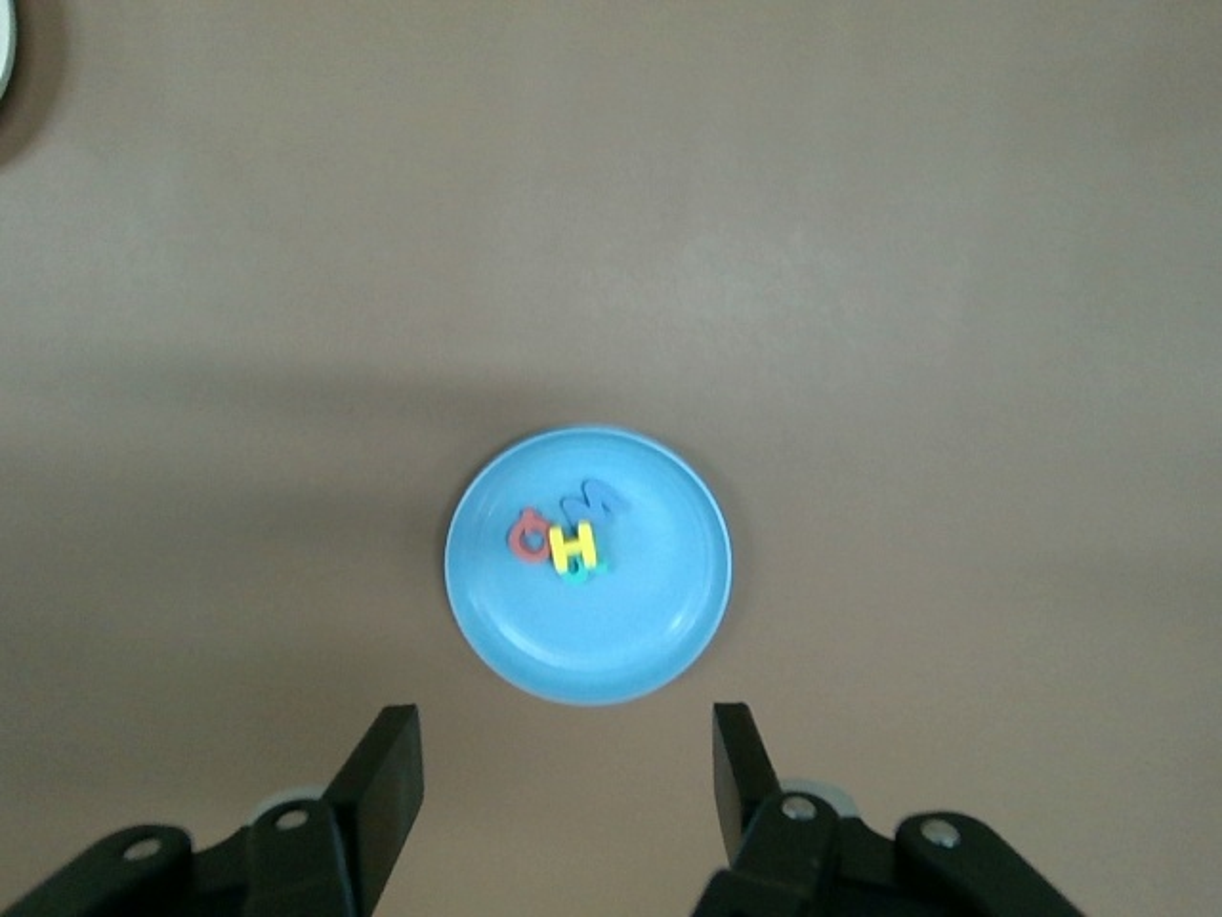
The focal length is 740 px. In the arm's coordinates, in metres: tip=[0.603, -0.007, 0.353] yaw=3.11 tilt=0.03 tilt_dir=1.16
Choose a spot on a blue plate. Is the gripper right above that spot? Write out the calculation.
Blue plate: pixel (587, 549)
Where the gripper would land: (600, 473)
Error right in the picture ≈ -0.009 m
Error up in the picture ≈ -0.050 m
Picture right, in the arm's axes = (cos(yaw), sin(yaw)) = (cos(3.11), sin(3.11)) = (-1.000, 0.032)
Picture up, in the arm's axes = (-sin(yaw), cos(yaw)) = (-0.032, -1.000)
Move = error right × picture right + error up × picture up = -0.009 × (-1.000, 0.032) + (-0.050) × (-0.032, -1.000) = (0.011, 0.050) m
New position = tip + move = (0.603, -0.007) + (0.011, 0.050) = (0.614, 0.043) m
Distance to move = √(0.011² + 0.050²) = 0.051 m
Lined up (within 0.02 m)? 0.051 ≥ 0.02, so no
